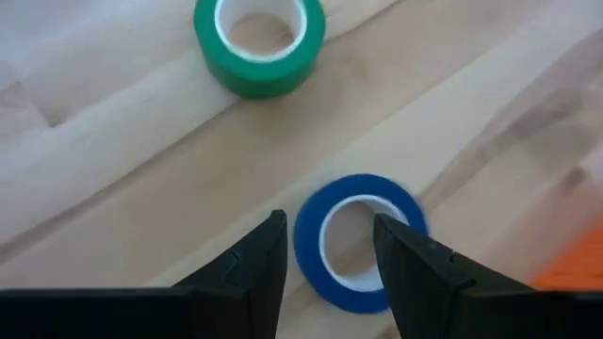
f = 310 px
From the camera's view, which side of the green roll at <259, 42> should I push, left or right, to slide it toward the blue tape roll at <363, 186>?
Answer:
left
If the gripper were directly over the blue tape roll at <363, 186> but should be over the green roll at <259, 42>, which way should it shift to correct the error, right or left?
Answer:
left
Viewed upside down, would the blue tape roll at <363, 186> look lower in the photo than the green roll at <259, 42>?
Answer:
no
